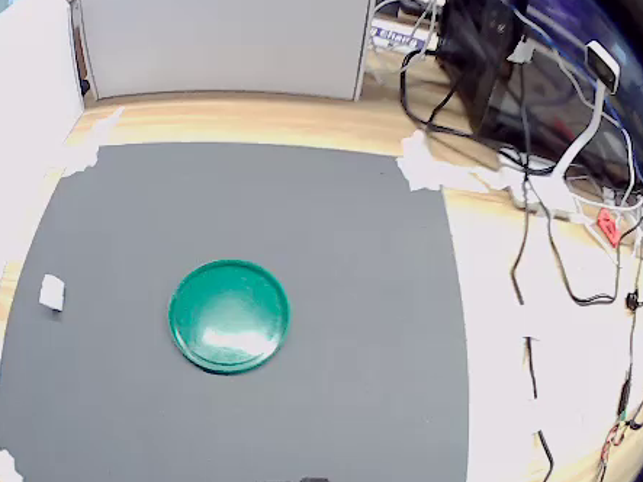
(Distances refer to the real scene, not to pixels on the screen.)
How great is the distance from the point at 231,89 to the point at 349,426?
376 mm

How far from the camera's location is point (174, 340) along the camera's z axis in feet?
0.870

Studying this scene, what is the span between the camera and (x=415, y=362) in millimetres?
277

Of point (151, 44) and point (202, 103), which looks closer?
point (151, 44)

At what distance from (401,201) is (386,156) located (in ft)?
0.193

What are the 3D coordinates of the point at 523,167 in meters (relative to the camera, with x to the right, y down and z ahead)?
(0.231, -0.087, 0.394)

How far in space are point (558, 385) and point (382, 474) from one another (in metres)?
0.179

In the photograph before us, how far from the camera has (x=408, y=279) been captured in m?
0.316

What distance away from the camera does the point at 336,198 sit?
35.6 centimetres

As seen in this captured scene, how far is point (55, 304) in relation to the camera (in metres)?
0.259

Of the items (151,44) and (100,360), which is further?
(151,44)

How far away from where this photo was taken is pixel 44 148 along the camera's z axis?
0.343m

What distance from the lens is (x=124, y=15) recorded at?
0.319 meters

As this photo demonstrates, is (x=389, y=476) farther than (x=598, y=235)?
No

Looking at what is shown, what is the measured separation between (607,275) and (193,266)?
45.2cm

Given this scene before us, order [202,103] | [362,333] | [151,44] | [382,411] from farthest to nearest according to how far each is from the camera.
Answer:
[202,103] → [151,44] → [362,333] → [382,411]

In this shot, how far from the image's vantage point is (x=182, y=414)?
24.0 centimetres

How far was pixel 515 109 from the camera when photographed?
15.22 inches

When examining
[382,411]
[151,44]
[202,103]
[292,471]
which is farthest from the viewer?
[202,103]

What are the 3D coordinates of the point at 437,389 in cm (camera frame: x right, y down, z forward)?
(8.5, 10.4, 26.6)

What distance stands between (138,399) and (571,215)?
47.3cm

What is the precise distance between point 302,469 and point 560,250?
0.331 m

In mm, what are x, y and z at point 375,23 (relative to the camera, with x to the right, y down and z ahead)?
(105, -393, 614)
